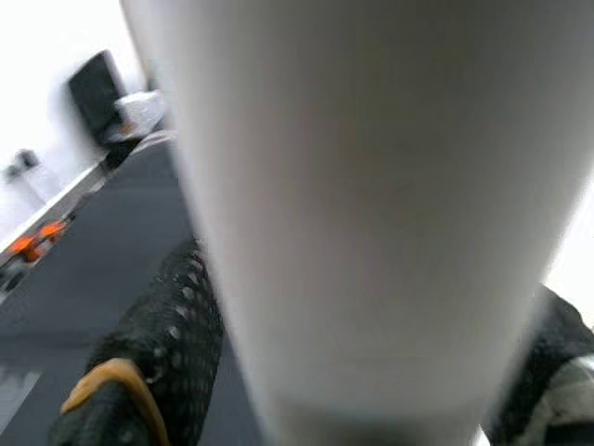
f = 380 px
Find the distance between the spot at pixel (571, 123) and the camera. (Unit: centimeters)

The depth is 3.8 cm.

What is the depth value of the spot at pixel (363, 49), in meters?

That's 0.035 m.

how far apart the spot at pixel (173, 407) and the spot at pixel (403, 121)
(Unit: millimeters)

Roughly 54 mm in a straight line.

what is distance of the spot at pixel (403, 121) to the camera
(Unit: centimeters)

That's 3.7 cm.

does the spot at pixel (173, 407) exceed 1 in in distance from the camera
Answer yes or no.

yes

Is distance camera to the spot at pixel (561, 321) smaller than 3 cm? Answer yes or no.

no

